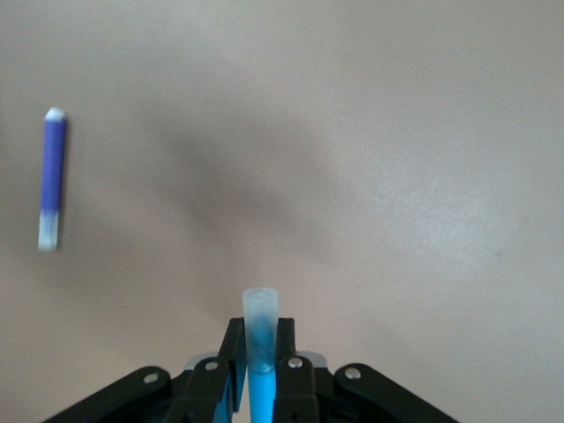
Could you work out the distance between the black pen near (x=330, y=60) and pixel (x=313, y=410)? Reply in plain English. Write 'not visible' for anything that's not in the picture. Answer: not visible
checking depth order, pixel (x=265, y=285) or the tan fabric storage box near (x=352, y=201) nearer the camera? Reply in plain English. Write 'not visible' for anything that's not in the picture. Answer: not visible
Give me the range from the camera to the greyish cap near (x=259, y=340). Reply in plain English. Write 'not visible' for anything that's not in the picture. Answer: The camera is separated from the greyish cap near (x=259, y=340) by 5.6 inches.
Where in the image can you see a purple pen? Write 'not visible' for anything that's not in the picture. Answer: (x=52, y=176)
